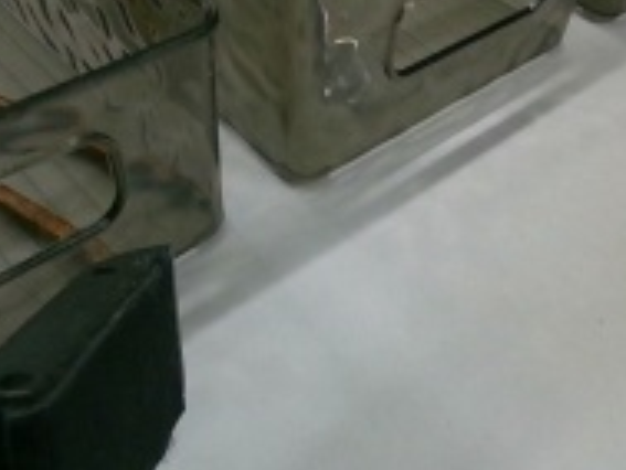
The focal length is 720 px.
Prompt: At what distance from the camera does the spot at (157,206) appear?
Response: ~20.0cm

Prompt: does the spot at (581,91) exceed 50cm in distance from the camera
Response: no

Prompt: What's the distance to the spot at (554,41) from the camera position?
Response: ~29.5cm

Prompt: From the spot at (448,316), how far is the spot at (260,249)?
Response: ~6.2cm

